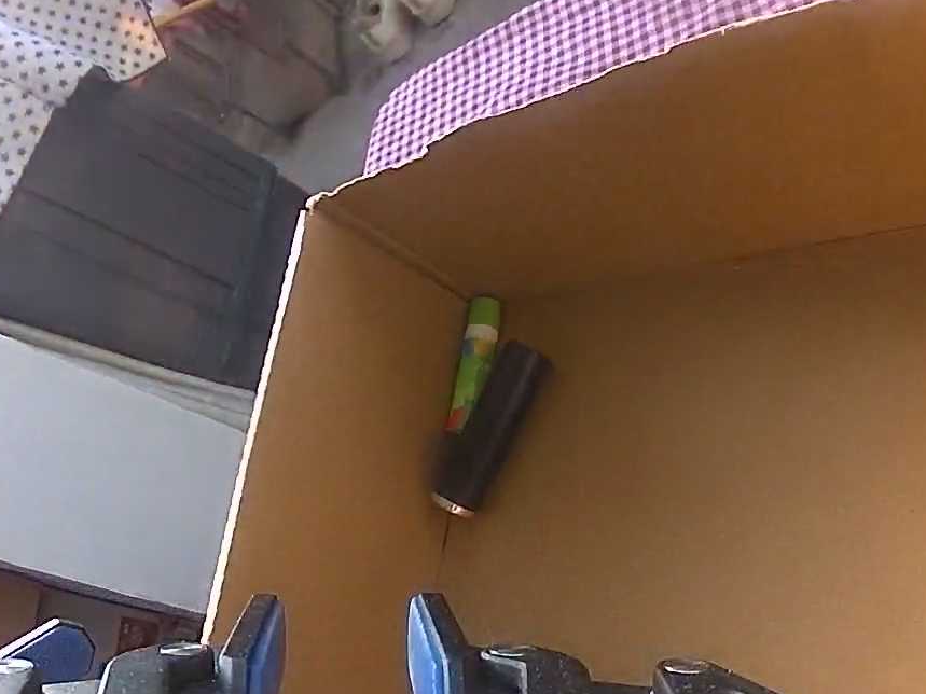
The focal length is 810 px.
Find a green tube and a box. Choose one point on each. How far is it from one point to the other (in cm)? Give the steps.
Green tube: at (482, 316), depth ≈ 35.7 cm
Box: at (866, 281), depth ≈ 23.0 cm
Gap across the image ≈ 11.5 cm
Depth gap = 35.7 − 23.0 = 12.7 cm
Straight-line distance = √(gap across the image² + depth gap²) = √(11.5² + 12.7²) = 17.1 cm
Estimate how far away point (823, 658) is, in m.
0.207
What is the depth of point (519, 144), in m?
0.253
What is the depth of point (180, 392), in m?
1.169
